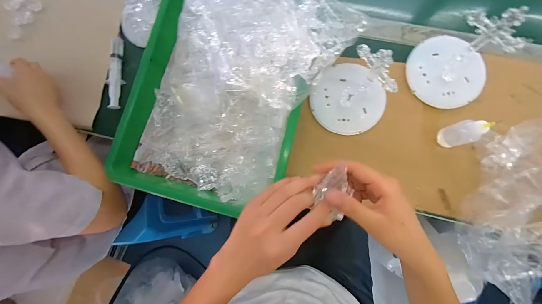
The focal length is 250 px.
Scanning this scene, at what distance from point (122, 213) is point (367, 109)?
491 mm

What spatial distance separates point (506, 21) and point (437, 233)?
1.575 feet

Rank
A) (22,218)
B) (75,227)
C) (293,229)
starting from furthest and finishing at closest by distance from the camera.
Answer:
(75,227)
(22,218)
(293,229)

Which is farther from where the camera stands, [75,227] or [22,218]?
[75,227]

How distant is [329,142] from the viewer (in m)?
0.433

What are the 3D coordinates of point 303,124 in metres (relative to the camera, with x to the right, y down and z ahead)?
(0.059, -0.050, 0.441)

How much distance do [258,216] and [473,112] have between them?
42.5 cm

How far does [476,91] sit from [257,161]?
394 mm

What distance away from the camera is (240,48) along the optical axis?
35.7 cm

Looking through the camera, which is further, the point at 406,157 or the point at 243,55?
the point at 406,157

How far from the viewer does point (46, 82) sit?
44.7cm

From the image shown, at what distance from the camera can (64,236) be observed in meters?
0.380

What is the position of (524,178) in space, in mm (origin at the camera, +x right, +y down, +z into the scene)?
(337, 35, 327)

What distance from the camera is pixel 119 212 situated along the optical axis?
1.488ft

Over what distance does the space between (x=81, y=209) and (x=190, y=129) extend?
21.2cm

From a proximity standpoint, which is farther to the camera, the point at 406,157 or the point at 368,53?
the point at 406,157

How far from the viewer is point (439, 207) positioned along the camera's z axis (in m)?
0.413

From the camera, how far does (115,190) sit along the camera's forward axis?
17.45 inches

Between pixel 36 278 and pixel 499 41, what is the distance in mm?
842

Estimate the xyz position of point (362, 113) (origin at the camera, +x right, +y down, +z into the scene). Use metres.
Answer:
(0.161, -0.068, 0.435)

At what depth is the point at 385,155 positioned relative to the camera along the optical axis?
42.4 centimetres

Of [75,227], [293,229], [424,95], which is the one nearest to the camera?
[293,229]

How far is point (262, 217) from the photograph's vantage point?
23.5cm
